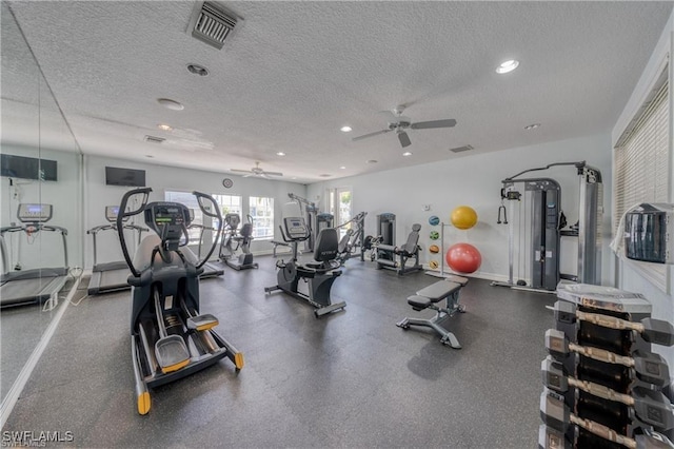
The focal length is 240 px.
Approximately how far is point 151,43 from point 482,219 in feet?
19.1

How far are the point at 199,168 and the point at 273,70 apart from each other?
5.57 metres

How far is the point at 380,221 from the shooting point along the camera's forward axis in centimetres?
672

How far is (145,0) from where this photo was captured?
1.49 meters

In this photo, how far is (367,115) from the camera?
3166 mm

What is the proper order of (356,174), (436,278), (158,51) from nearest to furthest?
(158,51) → (436,278) → (356,174)

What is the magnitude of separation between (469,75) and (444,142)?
2.21 m

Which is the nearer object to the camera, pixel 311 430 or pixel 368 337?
pixel 311 430

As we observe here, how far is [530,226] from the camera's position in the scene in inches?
186

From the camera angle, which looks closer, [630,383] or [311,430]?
[630,383]

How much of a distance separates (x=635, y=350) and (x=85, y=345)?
427 centimetres

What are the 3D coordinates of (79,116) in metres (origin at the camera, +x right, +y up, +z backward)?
(-3.44, 1.44, -3.26)

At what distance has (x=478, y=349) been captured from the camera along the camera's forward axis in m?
2.51

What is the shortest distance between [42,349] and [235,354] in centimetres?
209

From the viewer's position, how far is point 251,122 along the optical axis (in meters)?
3.43

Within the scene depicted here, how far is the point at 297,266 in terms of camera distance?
394cm

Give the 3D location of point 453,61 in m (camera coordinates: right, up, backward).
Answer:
(0.99, 1.39, -2.08)

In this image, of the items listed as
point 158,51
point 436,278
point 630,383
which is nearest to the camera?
point 630,383

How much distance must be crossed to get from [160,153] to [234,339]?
4.55 meters

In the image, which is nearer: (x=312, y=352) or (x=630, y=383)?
(x=630, y=383)

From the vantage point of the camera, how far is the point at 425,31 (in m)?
1.74

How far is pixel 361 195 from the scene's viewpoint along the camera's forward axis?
25.5 feet

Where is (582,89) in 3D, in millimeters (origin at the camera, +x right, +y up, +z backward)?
(2559, 1408, -2533)
